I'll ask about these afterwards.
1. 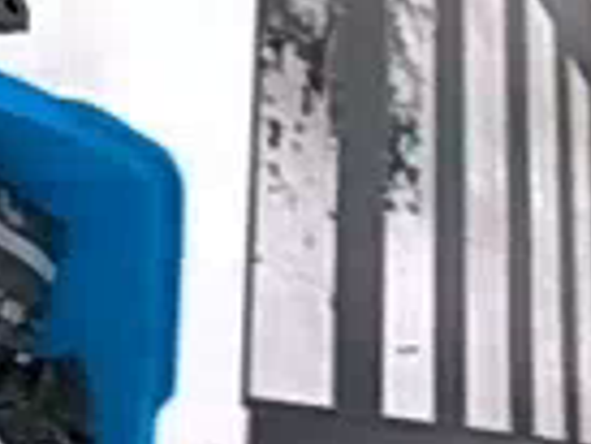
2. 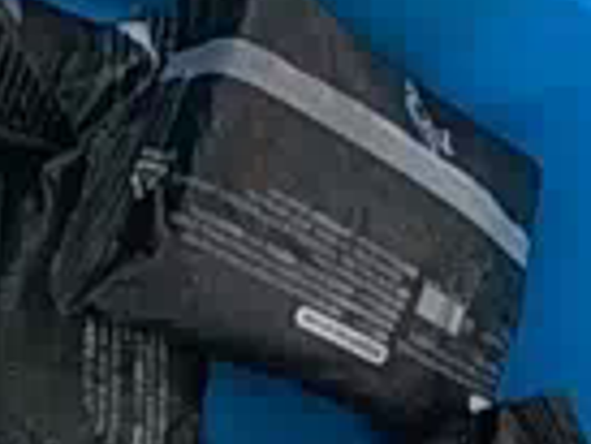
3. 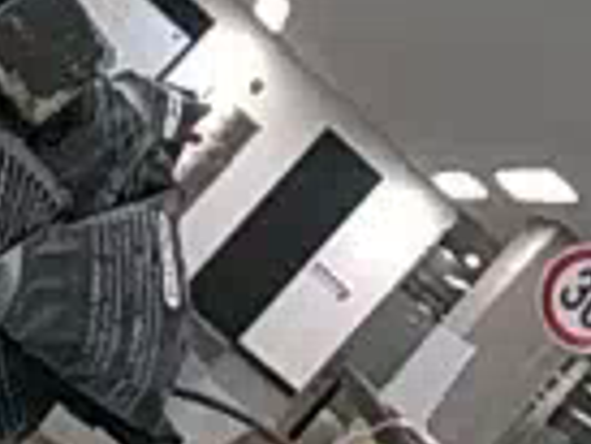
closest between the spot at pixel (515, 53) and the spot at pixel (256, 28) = spot at pixel (515, 53)
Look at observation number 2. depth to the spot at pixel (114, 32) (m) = 0.18
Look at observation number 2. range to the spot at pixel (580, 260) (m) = 0.24
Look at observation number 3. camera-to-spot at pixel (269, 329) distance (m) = 6.85
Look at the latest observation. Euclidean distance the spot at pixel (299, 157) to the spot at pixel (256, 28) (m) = 0.99
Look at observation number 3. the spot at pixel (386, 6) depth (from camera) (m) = 5.14
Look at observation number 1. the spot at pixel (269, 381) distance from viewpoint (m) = 2.17
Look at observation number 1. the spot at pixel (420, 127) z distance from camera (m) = 3.22
